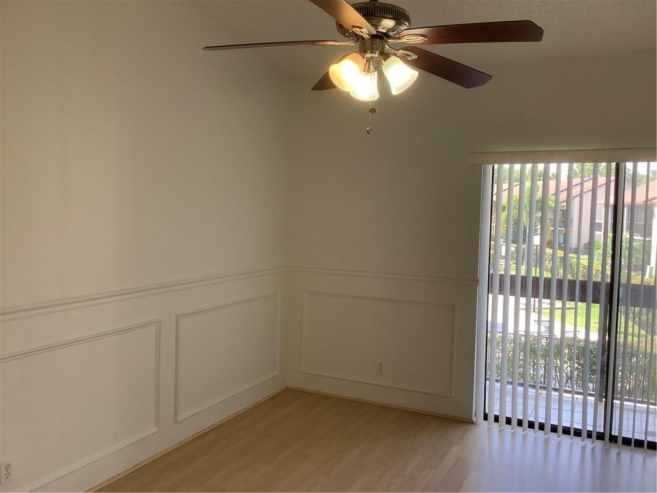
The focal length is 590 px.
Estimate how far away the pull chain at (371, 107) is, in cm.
226.5
